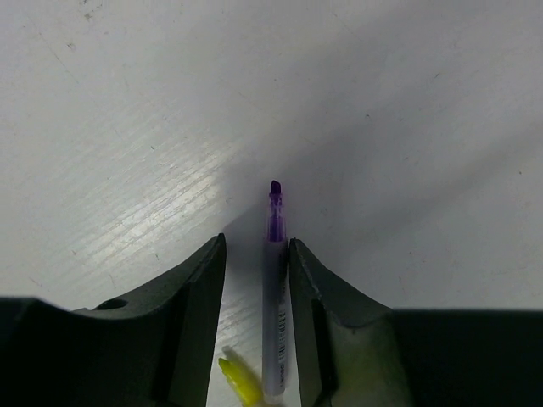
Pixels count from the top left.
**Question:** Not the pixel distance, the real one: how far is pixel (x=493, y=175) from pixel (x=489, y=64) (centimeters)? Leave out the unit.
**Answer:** 4.7

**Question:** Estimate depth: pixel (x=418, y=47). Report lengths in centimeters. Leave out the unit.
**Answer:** 13.6

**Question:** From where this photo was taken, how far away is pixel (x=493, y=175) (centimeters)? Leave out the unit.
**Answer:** 14.5

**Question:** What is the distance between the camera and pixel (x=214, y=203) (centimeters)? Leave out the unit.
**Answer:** 15.0

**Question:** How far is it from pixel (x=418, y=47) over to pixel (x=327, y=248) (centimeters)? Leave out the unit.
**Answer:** 9.4

